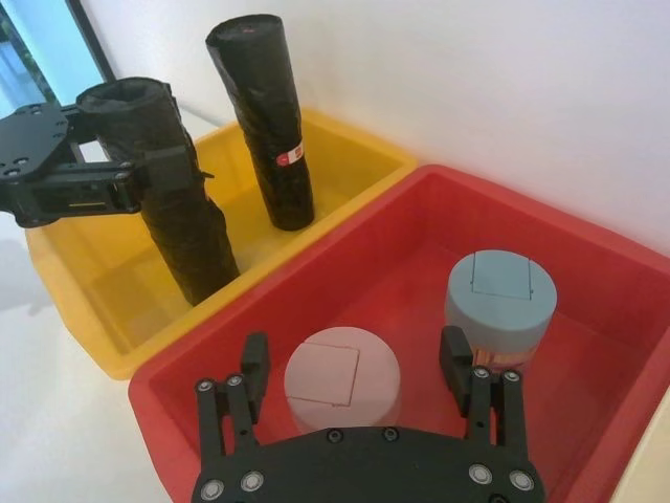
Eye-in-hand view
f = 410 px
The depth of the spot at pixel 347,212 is 26.6 cm.
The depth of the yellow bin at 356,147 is 33.2 cm.
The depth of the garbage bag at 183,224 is 24.8 cm.
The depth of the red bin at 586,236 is 23.2 cm.
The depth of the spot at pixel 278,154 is 30.5 cm.
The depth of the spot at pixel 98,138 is 21.0 cm.
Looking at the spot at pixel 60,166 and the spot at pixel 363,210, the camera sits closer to the spot at pixel 60,166.
